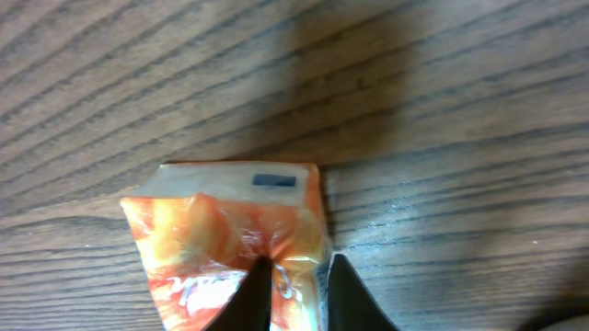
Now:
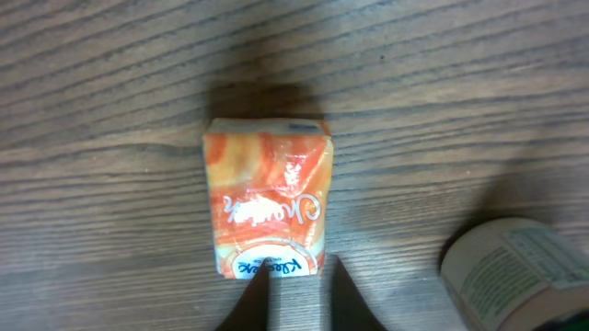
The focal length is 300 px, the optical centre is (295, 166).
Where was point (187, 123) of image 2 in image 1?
[116, 191]
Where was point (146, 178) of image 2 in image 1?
[90, 255]
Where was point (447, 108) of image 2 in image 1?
[486, 147]
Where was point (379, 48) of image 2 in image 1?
[353, 66]
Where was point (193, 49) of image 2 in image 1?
[97, 99]
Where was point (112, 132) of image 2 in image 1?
[39, 205]
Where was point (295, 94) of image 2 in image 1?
[240, 146]
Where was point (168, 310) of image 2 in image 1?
out of view
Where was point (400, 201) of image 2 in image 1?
[423, 283]
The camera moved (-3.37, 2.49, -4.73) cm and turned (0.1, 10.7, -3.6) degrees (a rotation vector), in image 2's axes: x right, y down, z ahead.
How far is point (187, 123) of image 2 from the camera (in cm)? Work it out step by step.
Same point in image 1: (116, 191)
Lens distortion: small
Without the rotation = (116, 191) rotated by (-0.1, -10.7, 3.6) degrees = (28, 180)
Disparity in x = 28 - 187 = -159 px
Pixels from centre = 28 - 295 = -267 px
Depth = (focal length * move right - pixels from centre * move ahead) / disparity = (300 * (-3.37) - (-267) * (-4.73)) / (-159) = (-1011 - 1262.91) / (-159) = -2273.91 / (-159) = 14.3 cm
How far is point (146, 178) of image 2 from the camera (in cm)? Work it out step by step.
Same point in image 1: (90, 255)
Lens distortion: small
Without the rotation = (90, 255) rotated by (-0.1, -10.7, 3.6) degrees = (-12, 254)
Disparity in x = -12 - 146 = -158 px
Pixels from centre = -12 - 295 = -307 px
Depth = (focal length * move right - pixels from centre * move ahead) / disparity = (300 * (-3.37) - (-307) * (-4.73)) / (-158) = (-1011 - 1452.11) / (-158) = -2463.11 / (-158) = 15.6 cm
